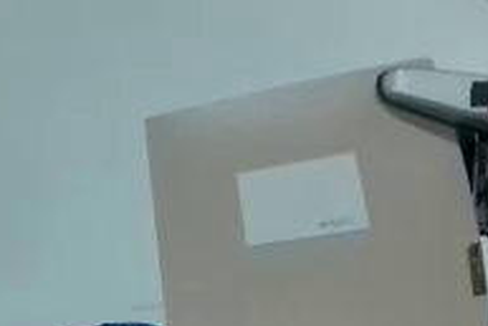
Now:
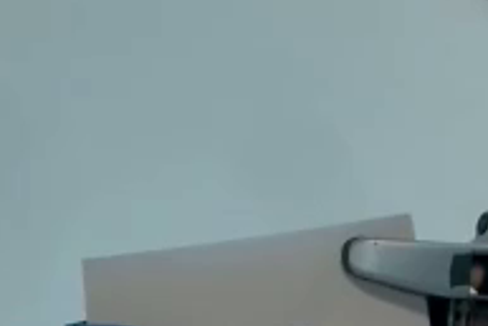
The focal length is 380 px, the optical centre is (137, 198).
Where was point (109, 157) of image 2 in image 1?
[107, 180]
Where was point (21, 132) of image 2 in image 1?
[25, 160]
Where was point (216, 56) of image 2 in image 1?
[206, 78]
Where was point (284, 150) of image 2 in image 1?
hidden
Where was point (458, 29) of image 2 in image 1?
[454, 31]
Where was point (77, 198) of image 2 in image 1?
[77, 219]
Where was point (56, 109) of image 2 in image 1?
[56, 137]
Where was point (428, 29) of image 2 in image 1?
[422, 33]
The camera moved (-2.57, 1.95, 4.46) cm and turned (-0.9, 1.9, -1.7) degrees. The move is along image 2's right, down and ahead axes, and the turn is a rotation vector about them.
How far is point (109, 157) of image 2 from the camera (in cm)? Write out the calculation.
Same point in image 1: (107, 180)
Lens distortion: small
With the camera's turn undone = (107, 180) rotated by (0.9, -1.9, 1.7) degrees = (95, 173)
Parallax in y = 173 - 157 = 16 px
Pixels from centre = 173 - 198 = -25 px
Depth = (focal length · move down - pixels from centre · move ahead) / parallax = (380 · 1.95 - (-25) · 4.46) / 16 = (741 - (-111.5)) / 16 = 852.5 / 16 = 53.3 cm
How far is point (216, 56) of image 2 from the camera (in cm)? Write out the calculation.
Same point in image 1: (206, 78)
Lens distortion: too large to triangulate
Depth by eye ≈ 63.5 cm
